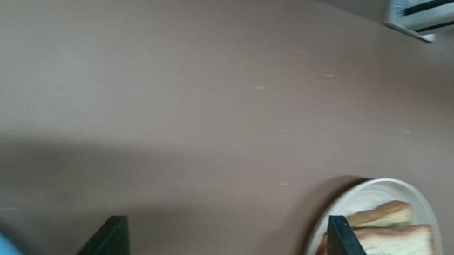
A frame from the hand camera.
Q: The sandwich located at (396, 233) sideways from the fingers: how far?
A: 17.0 centimetres to the right, more or less.
Q: Robot, how far forward along the gripper's pointing direction is the sandwich located at (396, 233) from your fingertips?
A: The sandwich located at (396, 233) is 19.6 centimetres ahead.
Q: How far is the sandwich located at (396, 233) displaced vertically from the end effector's aim, in the end effector frame?
A: That's 10.7 centimetres down, gripper frame.
